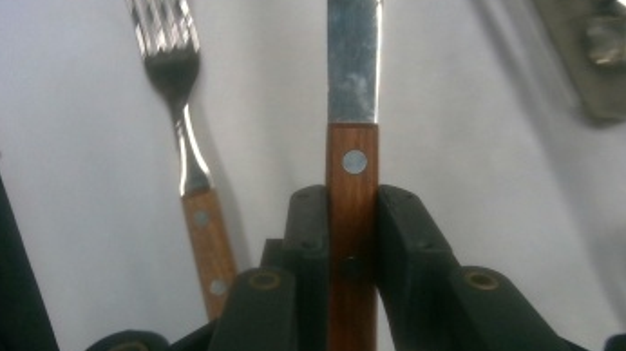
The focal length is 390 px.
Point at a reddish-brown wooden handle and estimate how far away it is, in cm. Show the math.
Location: (214, 257)
Edge pixels: (196, 257), (229, 250)
Span in the image = sqrt((229 - 196)^2 + (257 - 250)^2) = 34 px
True span: about 1.3 cm
Depth = focal length * true span / span in the image = 390 * 1.3 / 34 = 14.9 cm
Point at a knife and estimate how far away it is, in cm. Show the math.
Location: (350, 167)
Edge pixels: (328, 189), (375, 190)
Span in the image = sqrt((375 - 328)^2 + (190 - 189)^2) = 47 px
True span: about 1.0 cm
Depth = focal length * true span / span in the image = 390 * 1.0 / 47 = 8.3 cm
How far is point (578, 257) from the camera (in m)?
0.164
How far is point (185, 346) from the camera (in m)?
0.061
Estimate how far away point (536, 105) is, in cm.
17.1
